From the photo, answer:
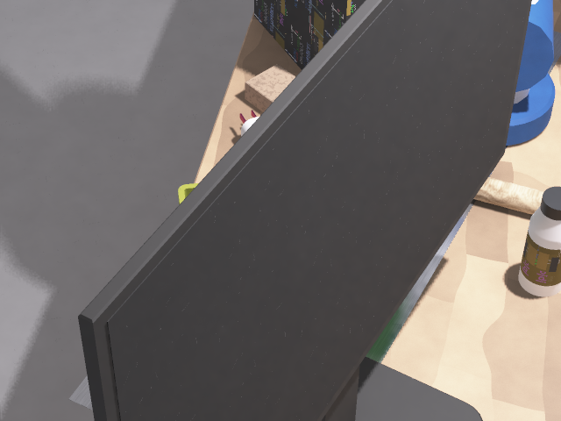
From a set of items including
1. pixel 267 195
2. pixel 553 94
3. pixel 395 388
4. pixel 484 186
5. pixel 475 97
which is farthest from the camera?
pixel 553 94

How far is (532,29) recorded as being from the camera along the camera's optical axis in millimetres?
1244

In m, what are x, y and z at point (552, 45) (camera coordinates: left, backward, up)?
(-0.265, -1.259, 0.161)

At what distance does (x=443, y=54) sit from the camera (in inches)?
33.89

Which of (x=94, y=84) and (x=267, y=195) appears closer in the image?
(x=267, y=195)

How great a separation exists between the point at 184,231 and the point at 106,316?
0.06 meters

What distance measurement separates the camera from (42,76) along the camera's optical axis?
2.39 m

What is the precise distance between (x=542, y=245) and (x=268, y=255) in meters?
0.51

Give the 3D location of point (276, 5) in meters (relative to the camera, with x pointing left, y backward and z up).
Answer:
(0.004, -1.430, 0.226)

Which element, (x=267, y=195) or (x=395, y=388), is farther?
(x=395, y=388)

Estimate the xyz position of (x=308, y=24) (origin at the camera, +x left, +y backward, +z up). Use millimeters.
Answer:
(-30, -1370, 197)

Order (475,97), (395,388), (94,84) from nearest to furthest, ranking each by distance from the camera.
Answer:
1. (475,97)
2. (395,388)
3. (94,84)

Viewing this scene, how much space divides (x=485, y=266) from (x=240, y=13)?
4.592 ft

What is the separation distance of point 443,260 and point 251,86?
29.4cm

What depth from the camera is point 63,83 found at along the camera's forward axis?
2376 mm

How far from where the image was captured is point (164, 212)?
7.039ft

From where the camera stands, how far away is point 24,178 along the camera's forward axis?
2200mm

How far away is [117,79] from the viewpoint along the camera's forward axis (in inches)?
93.94

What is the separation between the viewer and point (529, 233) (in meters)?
1.17

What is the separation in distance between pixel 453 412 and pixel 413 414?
0.03m

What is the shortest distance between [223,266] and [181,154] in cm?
159.7

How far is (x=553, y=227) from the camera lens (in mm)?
1144
